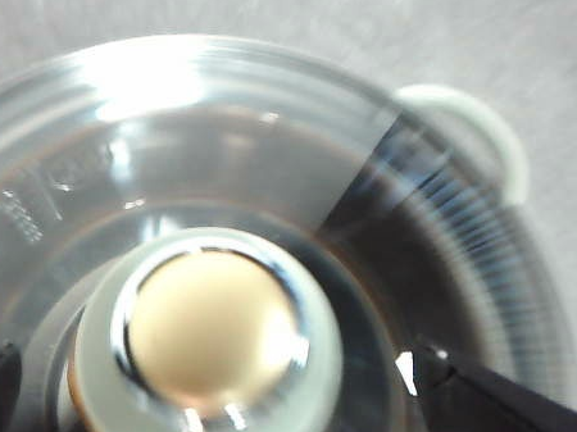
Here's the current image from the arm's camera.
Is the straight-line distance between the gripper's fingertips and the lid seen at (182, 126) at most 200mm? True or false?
True.
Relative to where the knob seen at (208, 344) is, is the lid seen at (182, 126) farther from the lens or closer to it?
Farther.
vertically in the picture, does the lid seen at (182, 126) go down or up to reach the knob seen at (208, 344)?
Down.
